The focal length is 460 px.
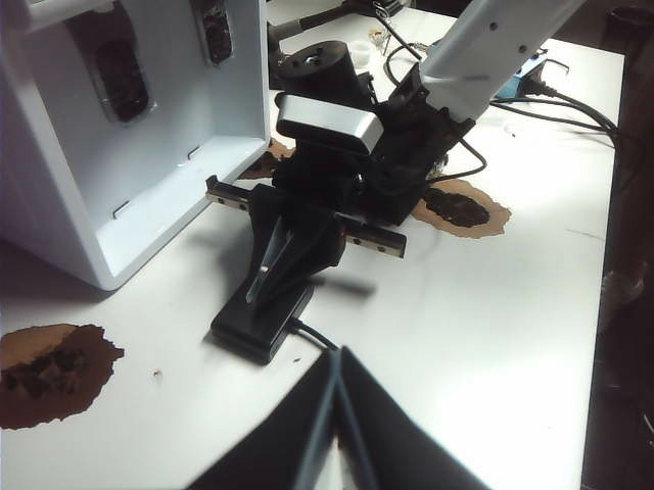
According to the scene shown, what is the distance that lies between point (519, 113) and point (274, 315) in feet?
1.467

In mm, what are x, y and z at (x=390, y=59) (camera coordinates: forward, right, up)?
(695, 82, 279)

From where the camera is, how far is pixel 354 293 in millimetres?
389

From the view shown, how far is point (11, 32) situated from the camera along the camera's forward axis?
0.227 m

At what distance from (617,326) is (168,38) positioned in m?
1.228

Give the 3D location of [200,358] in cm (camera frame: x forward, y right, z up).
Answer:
(34.3, -10.0, -8.3)

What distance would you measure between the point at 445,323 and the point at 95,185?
306 mm

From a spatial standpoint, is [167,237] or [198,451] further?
[167,237]

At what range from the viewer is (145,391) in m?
0.324

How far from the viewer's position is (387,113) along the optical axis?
383mm

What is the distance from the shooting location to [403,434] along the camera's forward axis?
67 mm

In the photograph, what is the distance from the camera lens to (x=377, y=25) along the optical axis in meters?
0.788

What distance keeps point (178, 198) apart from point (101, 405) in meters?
0.195

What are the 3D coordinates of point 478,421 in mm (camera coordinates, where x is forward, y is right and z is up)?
(320, 98, -120)

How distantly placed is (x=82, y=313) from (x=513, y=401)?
333mm

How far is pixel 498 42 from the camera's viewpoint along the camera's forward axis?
33.4cm

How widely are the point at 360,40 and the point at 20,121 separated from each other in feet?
1.925

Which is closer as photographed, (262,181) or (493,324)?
(493,324)

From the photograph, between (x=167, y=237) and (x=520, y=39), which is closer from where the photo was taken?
(x=520, y=39)

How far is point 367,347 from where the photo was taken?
13.98 inches

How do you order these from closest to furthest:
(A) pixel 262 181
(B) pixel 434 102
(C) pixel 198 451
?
(C) pixel 198 451
(B) pixel 434 102
(A) pixel 262 181

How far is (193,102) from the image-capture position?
0.449 metres

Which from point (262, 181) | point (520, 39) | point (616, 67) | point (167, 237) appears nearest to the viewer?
point (520, 39)
